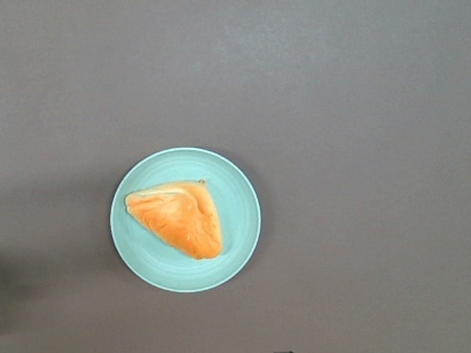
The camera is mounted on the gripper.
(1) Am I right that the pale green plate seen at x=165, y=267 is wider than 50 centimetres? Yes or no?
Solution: no
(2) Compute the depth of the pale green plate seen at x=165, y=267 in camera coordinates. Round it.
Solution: 61 centimetres
